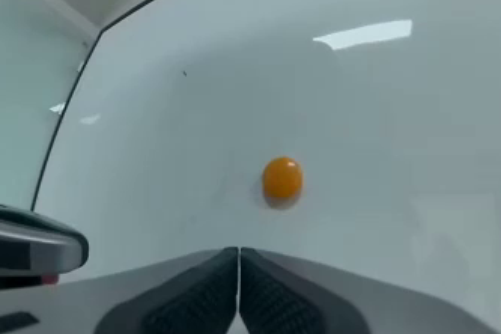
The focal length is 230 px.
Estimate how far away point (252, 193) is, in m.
0.179
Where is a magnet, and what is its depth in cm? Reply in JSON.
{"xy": [282, 179], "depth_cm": 15.7}
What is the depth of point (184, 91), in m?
0.265
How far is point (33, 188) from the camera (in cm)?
119.1
